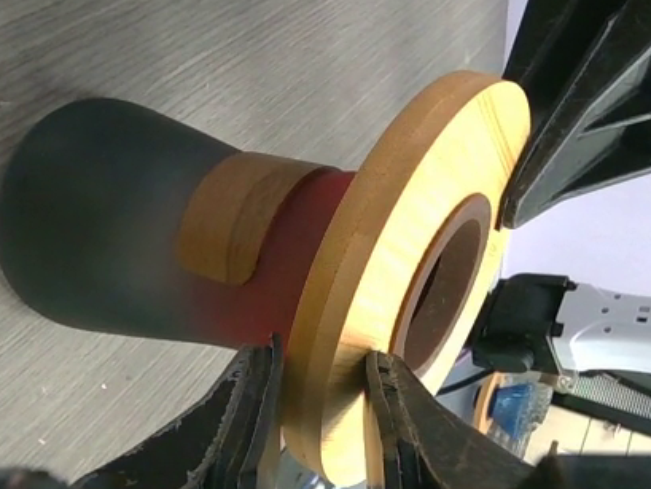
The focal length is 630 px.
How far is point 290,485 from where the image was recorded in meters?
0.467

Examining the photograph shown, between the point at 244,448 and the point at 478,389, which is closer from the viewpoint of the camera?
the point at 244,448

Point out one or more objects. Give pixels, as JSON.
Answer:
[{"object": "light-wood ring collar", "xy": [417, 209]}]

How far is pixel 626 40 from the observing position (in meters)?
0.191

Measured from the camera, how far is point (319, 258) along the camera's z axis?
132 millimetres

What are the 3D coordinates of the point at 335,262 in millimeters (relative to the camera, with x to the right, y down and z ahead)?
(2, 4, 130)

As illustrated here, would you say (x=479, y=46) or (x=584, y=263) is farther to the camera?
(x=584, y=263)

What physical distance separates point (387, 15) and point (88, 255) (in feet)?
1.018

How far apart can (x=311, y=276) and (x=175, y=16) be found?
183mm

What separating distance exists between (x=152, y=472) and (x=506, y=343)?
19.93 inches

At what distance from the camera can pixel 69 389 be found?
0.853 ft

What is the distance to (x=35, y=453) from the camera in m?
0.251

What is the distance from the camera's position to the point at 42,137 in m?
0.215

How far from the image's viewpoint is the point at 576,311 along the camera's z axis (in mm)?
521

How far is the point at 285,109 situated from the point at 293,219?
19.5 cm

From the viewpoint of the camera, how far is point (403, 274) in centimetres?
14.5

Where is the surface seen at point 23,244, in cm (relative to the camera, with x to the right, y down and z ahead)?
(-10.3, 0.0, 21.4)

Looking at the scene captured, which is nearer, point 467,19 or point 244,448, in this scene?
point 244,448
